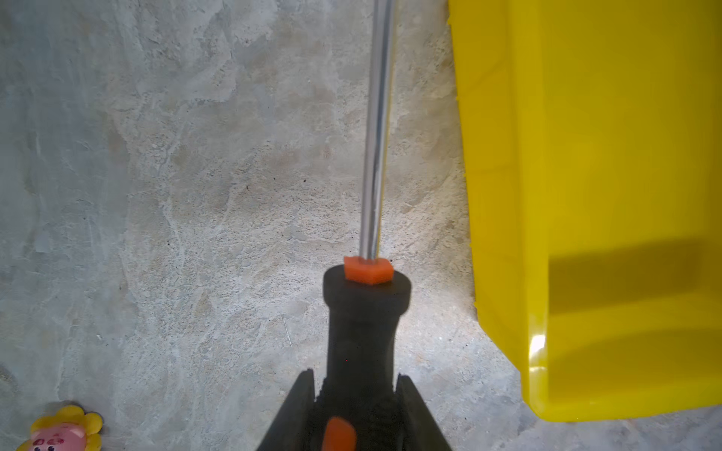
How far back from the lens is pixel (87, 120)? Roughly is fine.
7 inches
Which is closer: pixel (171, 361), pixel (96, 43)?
pixel (96, 43)
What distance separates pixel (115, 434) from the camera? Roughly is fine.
9 inches
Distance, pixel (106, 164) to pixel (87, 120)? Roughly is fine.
1 inch
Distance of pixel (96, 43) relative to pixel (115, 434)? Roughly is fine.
11 inches
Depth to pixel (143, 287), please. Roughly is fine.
8 inches
